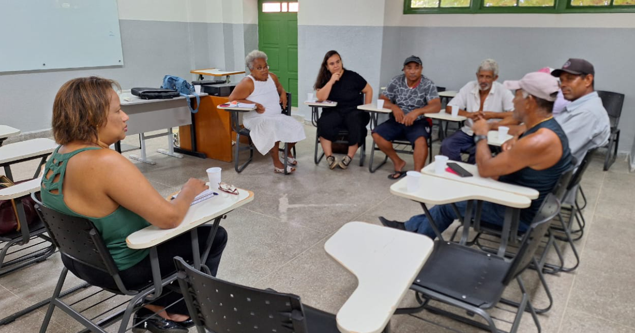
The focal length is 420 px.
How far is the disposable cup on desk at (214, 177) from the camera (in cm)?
202.5
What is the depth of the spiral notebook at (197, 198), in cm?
191.8
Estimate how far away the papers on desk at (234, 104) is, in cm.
434.8
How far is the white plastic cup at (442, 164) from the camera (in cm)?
226.4
